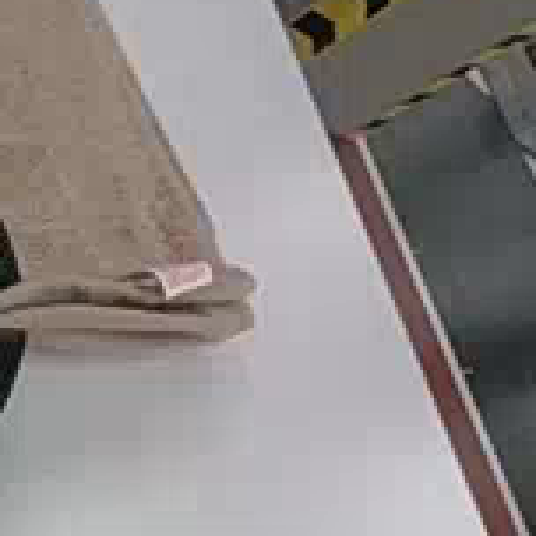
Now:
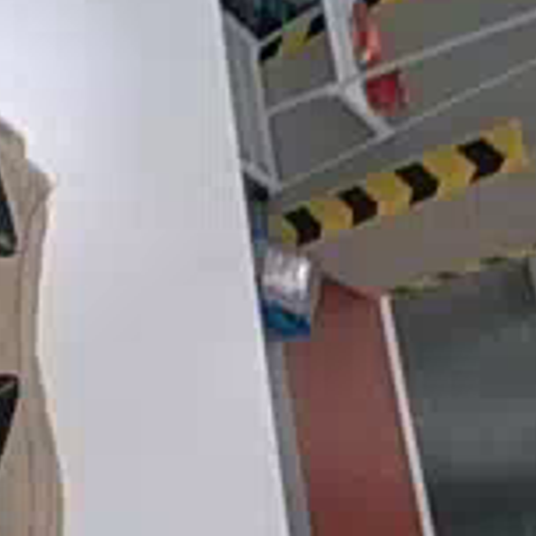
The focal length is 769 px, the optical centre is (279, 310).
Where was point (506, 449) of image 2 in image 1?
[507, 275]
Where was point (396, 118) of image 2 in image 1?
out of view
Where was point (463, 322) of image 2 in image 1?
[443, 160]
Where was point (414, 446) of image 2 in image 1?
[418, 277]
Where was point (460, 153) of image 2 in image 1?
out of view
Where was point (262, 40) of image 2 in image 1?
out of view
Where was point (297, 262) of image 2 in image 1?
hidden
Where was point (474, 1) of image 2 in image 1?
out of view
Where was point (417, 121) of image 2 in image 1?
out of view
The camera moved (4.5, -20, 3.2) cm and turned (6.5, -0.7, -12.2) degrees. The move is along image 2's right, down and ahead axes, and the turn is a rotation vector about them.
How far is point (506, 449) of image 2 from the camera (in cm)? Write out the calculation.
Same point in image 1: (507, 275)
Lens distortion: small
Corrected for the turn = (507, 275) rotated by (-6.5, 0.7, 12.2) degrees = (511, 412)
Disparity in y = 412 - 449 = -37 px
Pixels from centre = 412 - 310 = 102 px
Depth = (focal length × move down - pixels from centre × move ahead) / disparity = (769 × (-20) - 102 × 3.2) / (-37) = (-15380 - 326.4) / (-37) = -15706.4 / (-37) = 424.5 cm
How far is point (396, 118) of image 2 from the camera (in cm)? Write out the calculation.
Same point in image 1: out of view, so can't triangulate
Depth ≈ 214.0 cm
